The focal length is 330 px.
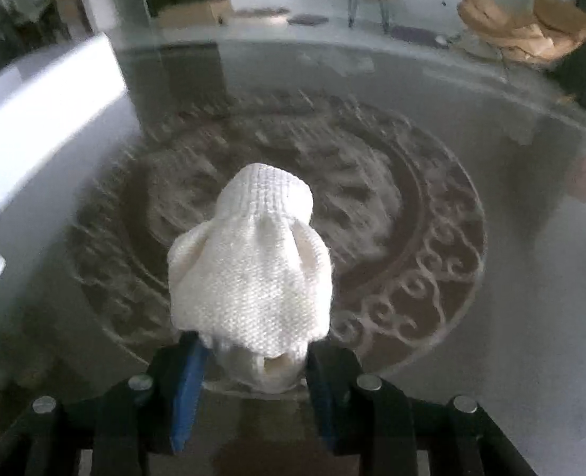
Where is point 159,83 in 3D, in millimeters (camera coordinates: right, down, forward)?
(-188, -226, 404)

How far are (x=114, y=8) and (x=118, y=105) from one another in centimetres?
404.4

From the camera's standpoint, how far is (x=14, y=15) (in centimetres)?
224.6

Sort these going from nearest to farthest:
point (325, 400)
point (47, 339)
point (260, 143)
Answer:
point (325, 400), point (47, 339), point (260, 143)

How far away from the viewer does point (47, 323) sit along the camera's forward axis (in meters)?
0.177

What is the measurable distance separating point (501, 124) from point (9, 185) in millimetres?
573

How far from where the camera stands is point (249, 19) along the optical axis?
221.3 centimetres

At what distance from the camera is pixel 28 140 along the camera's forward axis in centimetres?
27.1

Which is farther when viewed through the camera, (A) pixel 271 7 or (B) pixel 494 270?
(A) pixel 271 7

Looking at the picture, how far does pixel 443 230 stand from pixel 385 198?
1.99 inches

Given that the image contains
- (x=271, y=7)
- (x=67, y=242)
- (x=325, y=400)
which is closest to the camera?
(x=325, y=400)

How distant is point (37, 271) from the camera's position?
0.675 feet

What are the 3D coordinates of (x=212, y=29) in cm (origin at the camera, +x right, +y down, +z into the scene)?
(-63.1, -176.4, 226.8)

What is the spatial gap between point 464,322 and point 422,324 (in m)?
0.029

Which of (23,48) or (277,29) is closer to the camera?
(277,29)

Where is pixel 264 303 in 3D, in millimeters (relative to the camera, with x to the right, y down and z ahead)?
(-9, 21, 102)

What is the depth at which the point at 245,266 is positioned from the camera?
0.109 m

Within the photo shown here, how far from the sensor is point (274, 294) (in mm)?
104

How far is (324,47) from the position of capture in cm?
44.5

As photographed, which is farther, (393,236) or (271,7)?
(271,7)

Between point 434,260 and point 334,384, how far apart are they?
0.148m

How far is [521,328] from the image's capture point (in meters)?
0.165

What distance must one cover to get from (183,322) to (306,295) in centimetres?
4.2
